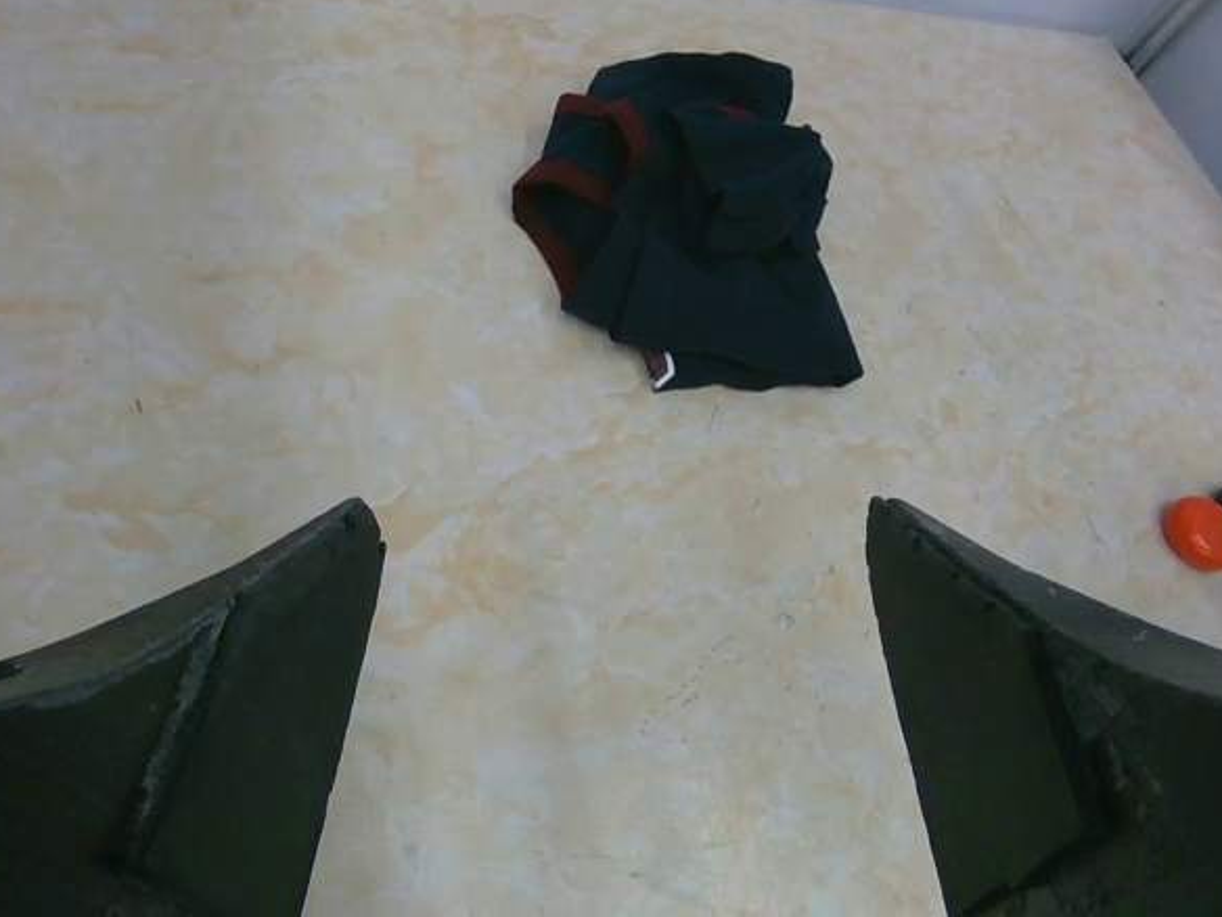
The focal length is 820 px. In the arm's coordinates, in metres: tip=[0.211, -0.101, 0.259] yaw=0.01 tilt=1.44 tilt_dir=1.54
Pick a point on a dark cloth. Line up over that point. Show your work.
Dark cloth: at (668, 206)
Spot straight below the gripper: (480, 758)
Error right in the image ≈ 0.076 m
Error up in the image ≈ 0.301 m
Image right, in the arm's axes = (cos(yaw), sin(yaw)) = (cos(0.01), sin(0.01)) = (1.000, 0.010)
Image up, in the arm's axes = (-sin(yaw), cos(yaw)) = (-0.010, 1.000)
Move = error right * image right + error up * image up = 0.076 * (1.000, 0.010) + 0.301 * (-0.010, 1.000) = (0.073, 0.302) m
Target = tip + move = (0.211, -0.101) + (0.073, 0.302) = (0.284, 0.201) m
Length of the move = sqrt(0.073^2 + 0.302^2) = 0.311 m
Lined up before moving (within 0.02 m)? 0.311 >= 0.02, so no
